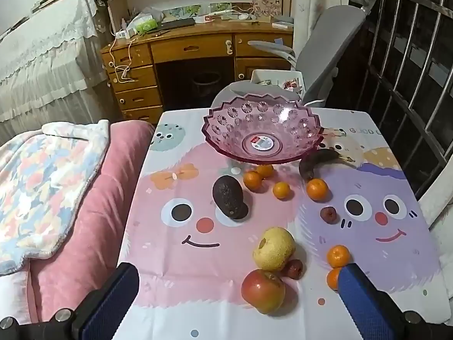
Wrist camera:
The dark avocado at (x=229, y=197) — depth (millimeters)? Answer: It's roughly 432 mm from the lens.
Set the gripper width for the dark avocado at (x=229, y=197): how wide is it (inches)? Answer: Best guess: 2.2 in.
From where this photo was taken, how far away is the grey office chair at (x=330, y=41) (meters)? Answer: 0.673 m, roughly.
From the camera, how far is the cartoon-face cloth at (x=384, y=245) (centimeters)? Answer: I'd say 40.4 cm.
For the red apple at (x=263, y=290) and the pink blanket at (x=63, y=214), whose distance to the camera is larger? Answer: The pink blanket, by depth.
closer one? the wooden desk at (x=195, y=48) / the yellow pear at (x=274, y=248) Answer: The yellow pear, by the look of it.
